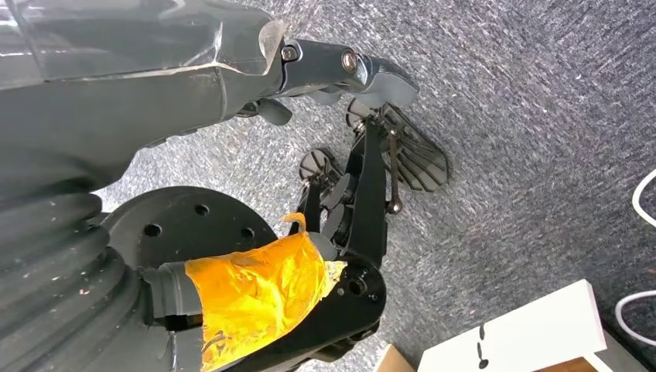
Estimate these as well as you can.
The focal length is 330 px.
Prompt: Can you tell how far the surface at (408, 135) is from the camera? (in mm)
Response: 663 mm, roughly.

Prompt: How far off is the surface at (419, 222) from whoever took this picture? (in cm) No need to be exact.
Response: 73 cm, roughly.

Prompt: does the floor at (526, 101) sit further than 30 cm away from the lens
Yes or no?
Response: Yes

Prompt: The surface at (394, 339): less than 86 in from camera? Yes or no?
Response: Yes

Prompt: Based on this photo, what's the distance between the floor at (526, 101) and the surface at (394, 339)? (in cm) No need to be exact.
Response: Approximately 67 cm.

